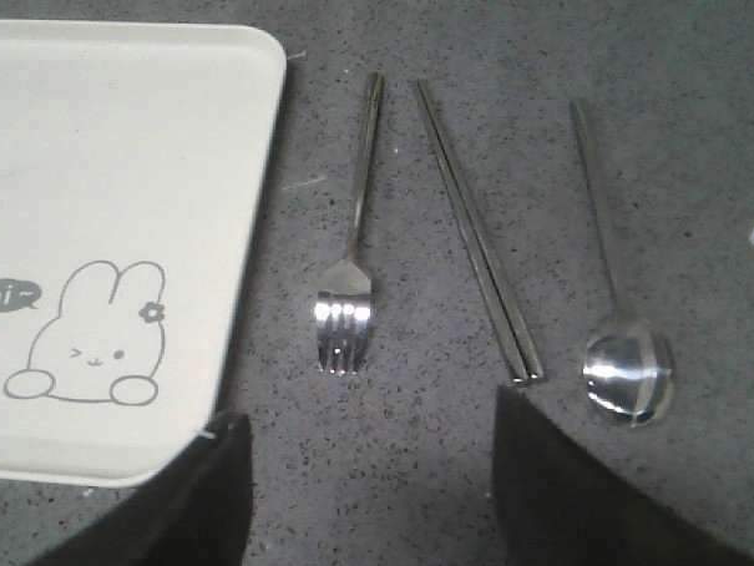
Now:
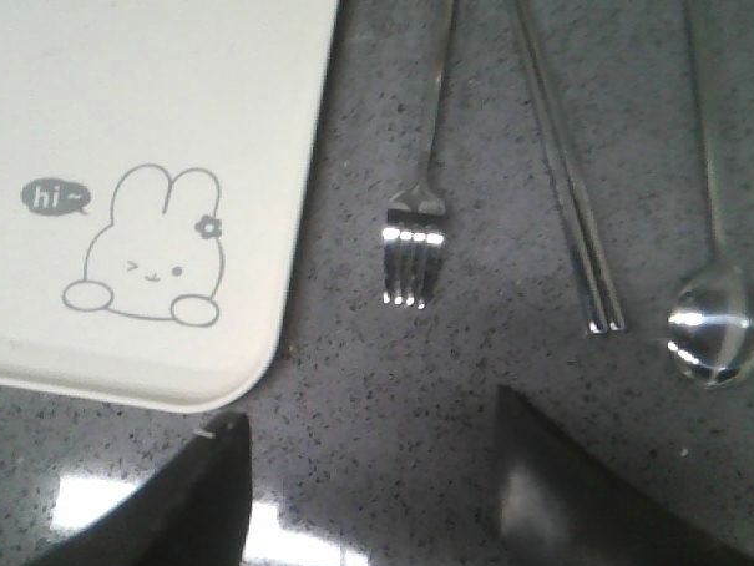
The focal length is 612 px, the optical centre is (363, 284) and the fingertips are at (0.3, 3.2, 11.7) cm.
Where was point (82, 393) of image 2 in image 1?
[15, 475]
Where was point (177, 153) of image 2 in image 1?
[126, 250]
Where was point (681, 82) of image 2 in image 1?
[573, 169]
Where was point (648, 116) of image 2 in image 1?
[548, 197]
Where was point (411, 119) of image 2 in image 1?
[342, 210]
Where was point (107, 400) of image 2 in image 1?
[40, 481]
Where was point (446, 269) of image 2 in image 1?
[377, 336]
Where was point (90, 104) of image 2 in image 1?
[48, 214]
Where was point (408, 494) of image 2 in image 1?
[346, 560]
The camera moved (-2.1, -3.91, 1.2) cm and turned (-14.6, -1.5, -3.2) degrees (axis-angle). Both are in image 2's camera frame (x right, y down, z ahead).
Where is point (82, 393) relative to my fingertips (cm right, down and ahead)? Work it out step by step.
In image 1: (15, 475)
Lens distortion: small
Corrected for the turn = (15, 475) rotated by (14.6, 1.5, 3.2) degrees = (44, 294)
Parallax in y = 294 - 393 = -99 px
Pixels from centre = 294 - 284 = 10 px
Depth = (focal length * move down - pixels from centre * move ahead) / parallax = (612 * (-3.91) - 10 * 1.2) / (-99) = (-2392.92 - 12) / (-99) = -2404.92 / (-99) = 24.3 cm
Right of the camera: about -11.0 cm
Down from the camera: about 4.2 cm
Offset = (right, down, depth) - fingertips = (-11.0, 4.2, 24.3) - (0.3, 3.2, 11.7) = (-11.3, 1.0, 12.6) cm
Between the fingers? no
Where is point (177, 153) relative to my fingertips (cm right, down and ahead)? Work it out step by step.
In image 1: (126, 250)
Lens distortion: small
Corrected for the turn = (126, 250) rotated by (14.6, 1.5, 3.2) degrees = (140, 75)
Parallax in y = 75 - 153 = -78 px
Pixels from centre = 75 - 284 = -209 px
Depth = (focal length * move down - pixels from centre * move ahead) / parallax = (612 * (-3.91) - (-209) * 1.2) / (-78) = (-2392.92 - (-250.8)) / (-78) = -2142.12 / (-78) = 27.5 cm
Right of the camera = (x - centre x) * depth / focal length = (177 - 363) * 27.5 / 612 = -8.4 cm
Down from the camera = (y - centre y) * depth / focal length = (153 - 284) * 27.5 / 612 = -5.9 cm
Offset = (right, down, depth) - fingertips = (-8.4, -5.9, 27.5) - (0.3, 3.2, 11.7) = (-8.7, -9.1, 15.8) cm
Between the fingers? no
